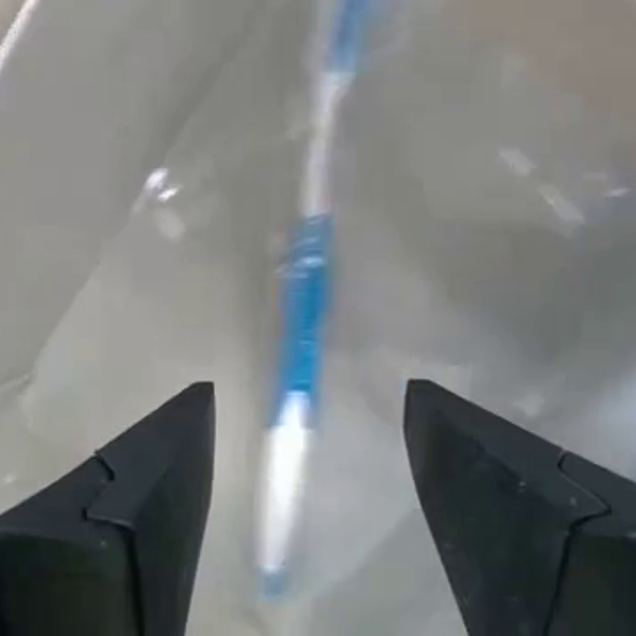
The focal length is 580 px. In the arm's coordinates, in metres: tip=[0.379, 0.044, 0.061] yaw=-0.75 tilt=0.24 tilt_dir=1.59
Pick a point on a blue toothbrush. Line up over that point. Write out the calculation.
Blue toothbrush: pixel (305, 284)
Spot straight below the gripper: (339, 336)
Gap right in the image ≈ -0.011 m
Gap up in the image ≈ 0.016 m
Image right, in the arm's axes = (cos(yaw), sin(yaw)) = (cos(-0.75), sin(-0.75)) = (0.732, -0.682)
Image up, in the arm's axes = (-sin(yaw), cos(yaw)) = (0.682, 0.732)
Move = gap right × image right + gap up × image up = -0.011 × (0.732, -0.682) + 0.016 × (0.682, 0.732) = (0.003, 0.019) m
New position = tip + move = (0.379, 0.044) + (0.003, 0.019) = (0.382, 0.063) m
Length of the move = √(0.003² + 0.019²) = 0.019 m
Lined up to begin with (within 0.02 m)? 0.019 < 0.02, so yes
